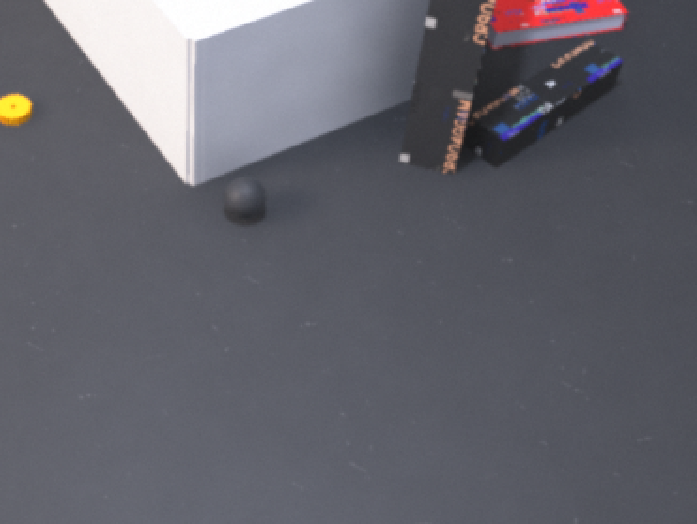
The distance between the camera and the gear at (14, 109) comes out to 1166mm.
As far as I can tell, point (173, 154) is 1137mm from the camera.
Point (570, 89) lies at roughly 1225mm from the camera.
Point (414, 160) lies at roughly 1181mm from the camera.
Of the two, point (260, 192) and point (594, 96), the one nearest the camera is point (260, 192).
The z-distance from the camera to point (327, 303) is 1063mm.
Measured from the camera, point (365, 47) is 1146mm away.
